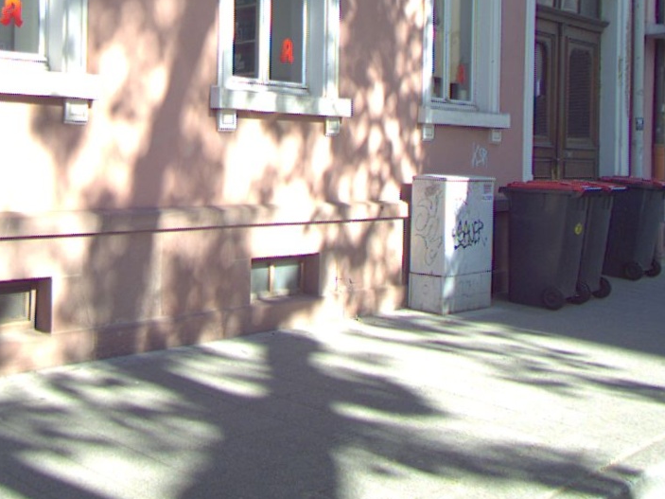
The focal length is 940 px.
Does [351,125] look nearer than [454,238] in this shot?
Yes

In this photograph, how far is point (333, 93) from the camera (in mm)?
7173

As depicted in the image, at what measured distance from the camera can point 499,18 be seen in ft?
30.3

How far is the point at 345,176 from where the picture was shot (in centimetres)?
747

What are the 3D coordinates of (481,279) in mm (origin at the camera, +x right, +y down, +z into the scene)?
(1193, 231, 8379)

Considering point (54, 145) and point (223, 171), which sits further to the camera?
point (223, 171)

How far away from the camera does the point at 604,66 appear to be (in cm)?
1163

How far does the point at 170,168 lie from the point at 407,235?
8.86 feet

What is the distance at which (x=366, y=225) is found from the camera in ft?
25.0

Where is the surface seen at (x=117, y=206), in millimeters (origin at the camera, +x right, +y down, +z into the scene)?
(-1287, -236, 5565)

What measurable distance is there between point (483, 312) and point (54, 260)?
3973 millimetres

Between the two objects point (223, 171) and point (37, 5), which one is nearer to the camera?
point (37, 5)

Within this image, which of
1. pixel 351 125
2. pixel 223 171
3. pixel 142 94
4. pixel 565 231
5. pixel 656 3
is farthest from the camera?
pixel 656 3

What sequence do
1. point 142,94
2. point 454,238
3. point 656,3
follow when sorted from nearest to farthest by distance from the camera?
point 142,94
point 454,238
point 656,3

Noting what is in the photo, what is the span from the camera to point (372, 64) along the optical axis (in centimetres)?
764

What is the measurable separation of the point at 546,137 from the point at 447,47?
221cm

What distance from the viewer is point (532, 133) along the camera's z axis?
9856 mm

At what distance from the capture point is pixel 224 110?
6312mm

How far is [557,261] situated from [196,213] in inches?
151

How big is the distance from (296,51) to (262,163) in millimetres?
1173

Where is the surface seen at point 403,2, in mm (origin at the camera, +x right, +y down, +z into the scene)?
(575, -1974, 7959)

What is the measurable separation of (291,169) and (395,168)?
1344 mm

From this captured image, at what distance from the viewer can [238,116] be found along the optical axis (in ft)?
21.1
